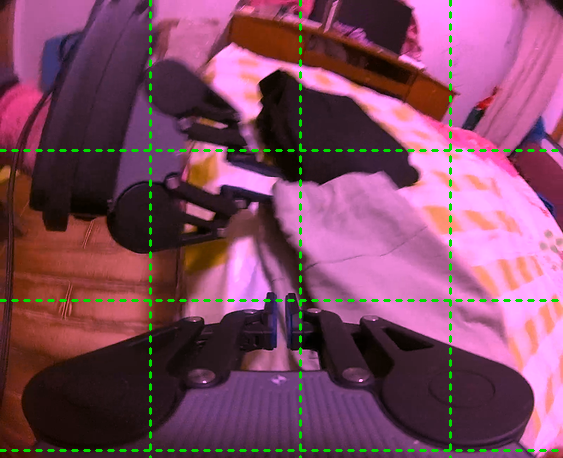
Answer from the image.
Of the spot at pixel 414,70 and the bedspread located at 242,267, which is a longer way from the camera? The spot at pixel 414,70
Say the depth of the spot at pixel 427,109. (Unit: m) 1.257 meters
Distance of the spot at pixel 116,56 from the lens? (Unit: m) 0.068 meters
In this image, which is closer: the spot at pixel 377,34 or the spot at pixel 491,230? The spot at pixel 491,230
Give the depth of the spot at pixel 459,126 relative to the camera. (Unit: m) 1.941 meters
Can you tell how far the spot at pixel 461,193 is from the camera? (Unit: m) 0.401 meters
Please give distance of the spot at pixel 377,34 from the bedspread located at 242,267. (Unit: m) 1.702 meters
